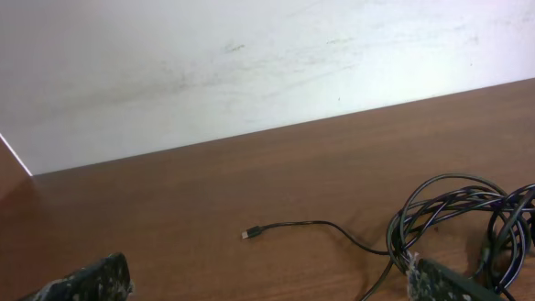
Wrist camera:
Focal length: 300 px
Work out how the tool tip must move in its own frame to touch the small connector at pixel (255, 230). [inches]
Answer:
It's 1.0 inches to the left, 6.2 inches down and 8.6 inches forward.
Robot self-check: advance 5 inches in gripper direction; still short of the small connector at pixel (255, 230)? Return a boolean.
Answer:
true
